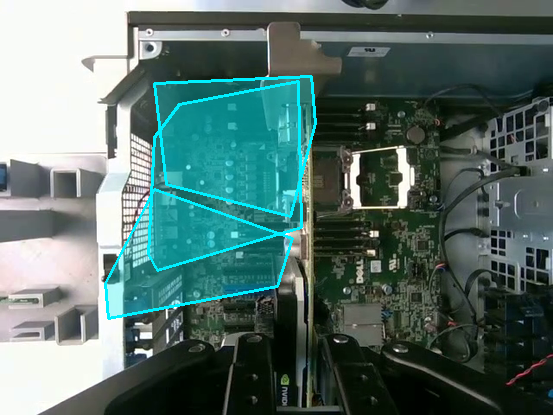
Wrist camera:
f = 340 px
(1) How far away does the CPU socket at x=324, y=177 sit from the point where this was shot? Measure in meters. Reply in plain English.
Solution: The CPU socket at x=324, y=177 lies at roughly 0.37 m from the camera.
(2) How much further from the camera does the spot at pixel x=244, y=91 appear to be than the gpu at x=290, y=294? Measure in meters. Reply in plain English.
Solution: Along the optical axis, the spot at pixel x=244, y=91 is offset behind the gpu at x=290, y=294 by 0.22 m.
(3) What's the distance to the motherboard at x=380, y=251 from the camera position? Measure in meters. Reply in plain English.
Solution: The picture puts the motherboard at x=380, y=251 at a depth of 0.38 m.
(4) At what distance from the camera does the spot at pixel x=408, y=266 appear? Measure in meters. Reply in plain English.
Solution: The scene depth at the spot at pixel x=408, y=266 is 0.38 m.
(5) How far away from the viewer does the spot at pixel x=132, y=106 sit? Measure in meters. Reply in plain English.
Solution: The depth of the spot at pixel x=132, y=106 is 0.24 m.
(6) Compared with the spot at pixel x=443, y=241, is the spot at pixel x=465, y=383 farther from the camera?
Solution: No
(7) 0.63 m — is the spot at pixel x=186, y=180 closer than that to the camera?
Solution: Yes
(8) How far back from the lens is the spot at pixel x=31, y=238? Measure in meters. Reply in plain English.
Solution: The spot at pixel x=31, y=238 lies at roughly 0.35 m from the camera.
